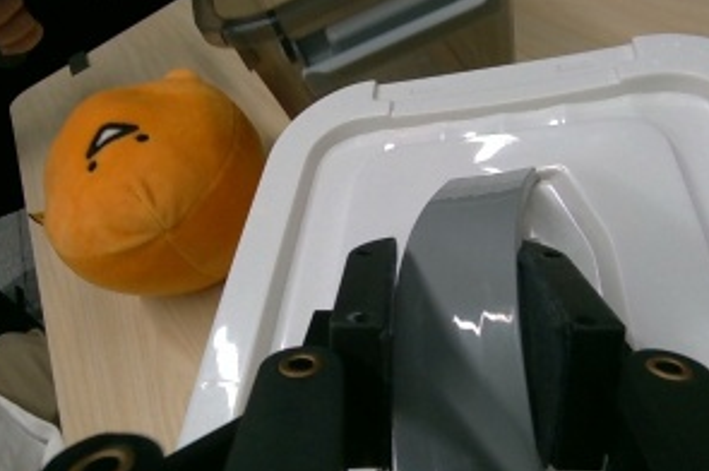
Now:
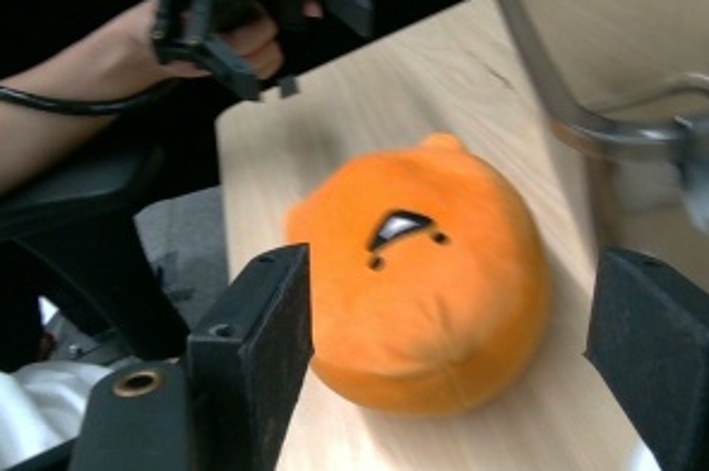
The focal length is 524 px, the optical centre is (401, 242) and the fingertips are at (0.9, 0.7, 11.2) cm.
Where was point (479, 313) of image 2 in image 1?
[178, 187]
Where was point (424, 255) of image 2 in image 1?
[128, 152]
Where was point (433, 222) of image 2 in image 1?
[136, 127]
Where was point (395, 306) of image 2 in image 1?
[108, 194]
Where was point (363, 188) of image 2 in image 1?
[86, 114]
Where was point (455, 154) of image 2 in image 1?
[182, 82]
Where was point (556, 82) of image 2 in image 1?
[209, 6]
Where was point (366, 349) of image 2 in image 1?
[96, 235]
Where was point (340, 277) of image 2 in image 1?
[68, 185]
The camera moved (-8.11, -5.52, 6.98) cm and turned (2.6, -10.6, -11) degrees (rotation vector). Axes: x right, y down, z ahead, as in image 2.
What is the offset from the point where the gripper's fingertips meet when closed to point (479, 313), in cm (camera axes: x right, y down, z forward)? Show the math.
Same point in image 1: (178, 187)
Lens distortion: small
Without the rotation = (178, 187) rotated by (-2.6, 10.6, 11) degrees = (297, 183)
Parallax in x = 297 − 479 = -182 px
Pixels from centre = 297 − 401 = -104 px
Depth = (focal length × move right − pixels from centre × move ahead) ÷ parallax = (524 × (-8.11) − (-104) × 6.98) ÷ (-182) = (-4249.64 − (-725.92)) ÷ (-182) = -3523.72 ÷ (-182) = 19.4 cm
Right of the camera = (x − centre x) × depth ÷ focal length = (479 − 401) × 19.4 ÷ 524 = 2.9 cm
Down from the camera = (y − centre y) × depth ÷ focal length = (313 − 242) × 19.4 ÷ 524 = 2.6 cm
Offset = (right, down, depth) − fingertips = (2.9, 2.6, 19.4) − (0.9, 0.7, 11.2) = (2.0, 1.9, 8.2) cm
Between the fingers? no
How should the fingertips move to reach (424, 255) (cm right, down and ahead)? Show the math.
Same point in image 1: (128, 152)
Lens distortion: small
Without the rotation = (128, 152) rotated by (-2.6, 10.6, 11) degrees = (260, 144)
Parallax in x = 260 − 424 = -164 px
Pixels from centre = 260 − 401 = -141 px
Depth = (focal length × move right − pixels from centre × move ahead) ÷ parallax = (524 × (-8.11) − (-141) × 6.98) ÷ (-164) = (-4249.64 − (-984.18)) ÷ (-164) = -3265.46 ÷ (-164) = 19.9 cm
Right of the camera = (x − centre x) × depth ÷ focal length = (424 − 401) × 19.9 ÷ 524 = 0.9 cm
Down from the camera = (y − centre y) × depth ÷ focal length = (255 − 242) × 19.9 ÷ 524 = 0.5 cm
Offset = (right, down, depth) − fingertips = (0.9, 0.5, 19.9) − (0.9, 0.7, 11.2) = (0.0, -0.2, 8.7) cm
Between the fingers? no
